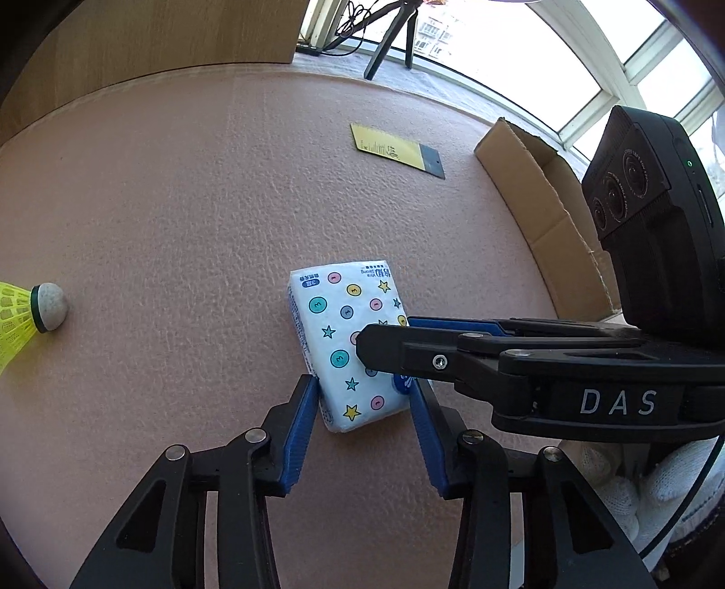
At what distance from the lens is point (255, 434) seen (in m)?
0.074

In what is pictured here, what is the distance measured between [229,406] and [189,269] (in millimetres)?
78

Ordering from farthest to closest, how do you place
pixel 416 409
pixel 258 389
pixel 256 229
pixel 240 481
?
pixel 256 229 → pixel 258 389 → pixel 416 409 → pixel 240 481

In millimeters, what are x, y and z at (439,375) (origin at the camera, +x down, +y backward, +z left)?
(22, -90, -25)

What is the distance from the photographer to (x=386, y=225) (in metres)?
0.194

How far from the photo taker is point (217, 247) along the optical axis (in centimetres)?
14.4

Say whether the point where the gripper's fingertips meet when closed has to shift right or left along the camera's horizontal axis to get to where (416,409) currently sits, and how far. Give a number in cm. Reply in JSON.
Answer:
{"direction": "right", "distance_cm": 2.1}

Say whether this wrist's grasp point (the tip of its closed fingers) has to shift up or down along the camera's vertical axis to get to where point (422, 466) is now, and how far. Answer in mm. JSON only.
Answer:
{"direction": "down", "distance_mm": 55}

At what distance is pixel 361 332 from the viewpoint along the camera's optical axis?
11.8 cm

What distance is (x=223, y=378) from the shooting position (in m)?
0.122

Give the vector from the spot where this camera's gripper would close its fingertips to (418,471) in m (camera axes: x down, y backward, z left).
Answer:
(0.057, -0.006, -0.031)

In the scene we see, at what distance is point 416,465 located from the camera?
0.453ft

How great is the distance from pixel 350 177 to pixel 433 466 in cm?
20.0

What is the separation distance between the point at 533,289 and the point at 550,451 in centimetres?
21.4

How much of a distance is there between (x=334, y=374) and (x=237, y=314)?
0.062 meters

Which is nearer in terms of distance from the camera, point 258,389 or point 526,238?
point 258,389

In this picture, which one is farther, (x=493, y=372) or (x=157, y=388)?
(x=157, y=388)

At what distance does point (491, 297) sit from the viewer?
0.680 feet

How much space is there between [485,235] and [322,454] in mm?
222

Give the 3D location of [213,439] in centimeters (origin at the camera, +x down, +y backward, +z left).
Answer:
(6.2, -10.9, 7.2)

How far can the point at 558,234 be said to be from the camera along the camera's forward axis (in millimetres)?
220

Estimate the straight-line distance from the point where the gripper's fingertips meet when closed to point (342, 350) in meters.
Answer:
0.021

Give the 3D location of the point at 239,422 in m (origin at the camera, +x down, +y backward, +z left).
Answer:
(0.054, -0.117, 0.060)

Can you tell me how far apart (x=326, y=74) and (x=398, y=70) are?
201 millimetres

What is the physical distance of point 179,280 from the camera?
0.129 meters

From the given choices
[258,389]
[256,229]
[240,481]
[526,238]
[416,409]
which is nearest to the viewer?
[240,481]

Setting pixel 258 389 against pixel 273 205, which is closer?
pixel 258 389
